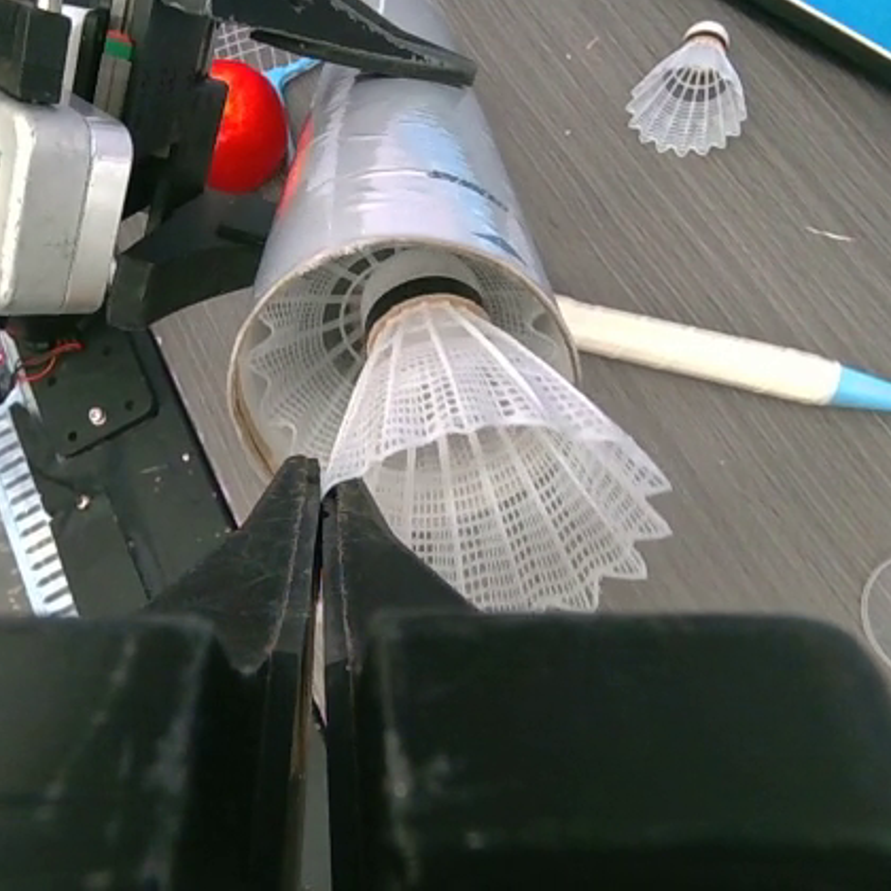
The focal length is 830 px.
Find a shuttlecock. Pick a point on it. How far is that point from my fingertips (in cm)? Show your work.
Where the fingertips would meet: pixel (318, 481), depth ≈ 14.9 cm
Shuttlecock: pixel (686, 107), depth ≈ 47.7 cm
Forward = object depth − fingertip depth = 47.7 − 14.9 = 32.8 cm
Right of the fingertips ≈ 20.6 cm
Down from the fingertips ≈ -17.6 cm
Total distance = √(forward² + right² + down²) = √(32.8² + 20.6² + (-17.6)²) = 42.5 cm
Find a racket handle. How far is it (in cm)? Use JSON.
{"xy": [752, 365], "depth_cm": 42.7}
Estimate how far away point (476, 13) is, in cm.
54.8
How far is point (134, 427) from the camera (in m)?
0.505
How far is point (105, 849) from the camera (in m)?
0.029
